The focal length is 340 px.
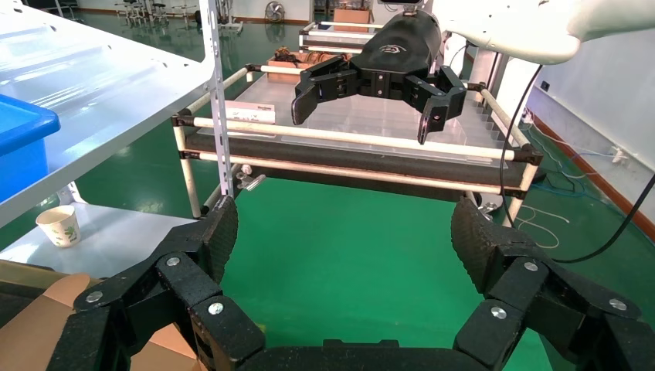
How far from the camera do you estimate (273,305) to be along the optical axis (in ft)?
1.742

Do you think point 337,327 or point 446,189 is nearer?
point 337,327

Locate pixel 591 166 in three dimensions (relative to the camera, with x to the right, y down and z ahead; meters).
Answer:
(1.906, -0.167, 2.412)

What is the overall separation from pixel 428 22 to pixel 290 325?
446 mm

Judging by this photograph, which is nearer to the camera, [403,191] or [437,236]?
[437,236]

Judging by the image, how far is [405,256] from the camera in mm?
635

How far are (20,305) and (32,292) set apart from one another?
0.095ft

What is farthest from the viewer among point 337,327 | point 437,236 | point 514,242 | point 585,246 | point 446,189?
point 585,246

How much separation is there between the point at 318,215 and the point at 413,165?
40.6cm

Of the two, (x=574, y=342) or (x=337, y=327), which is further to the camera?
(x=337, y=327)

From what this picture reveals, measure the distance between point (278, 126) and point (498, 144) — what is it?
0.693 meters

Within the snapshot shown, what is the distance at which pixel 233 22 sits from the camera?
15.848 feet

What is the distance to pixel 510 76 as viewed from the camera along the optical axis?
1611 mm

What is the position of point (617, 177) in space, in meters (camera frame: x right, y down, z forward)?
(1.884, -0.080, 2.169)

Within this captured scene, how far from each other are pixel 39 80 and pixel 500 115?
1229mm

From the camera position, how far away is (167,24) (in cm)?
488.8

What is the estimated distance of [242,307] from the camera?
526 mm

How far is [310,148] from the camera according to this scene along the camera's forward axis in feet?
3.480

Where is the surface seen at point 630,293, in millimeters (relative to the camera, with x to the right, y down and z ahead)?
(1454, 499, 1603)

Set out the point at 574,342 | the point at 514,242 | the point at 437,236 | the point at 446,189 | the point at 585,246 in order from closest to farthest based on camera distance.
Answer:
the point at 574,342 → the point at 514,242 → the point at 437,236 → the point at 446,189 → the point at 585,246

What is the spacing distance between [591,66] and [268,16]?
3.998m

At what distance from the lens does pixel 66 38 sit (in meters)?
0.604

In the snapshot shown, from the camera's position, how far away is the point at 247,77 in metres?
1.514
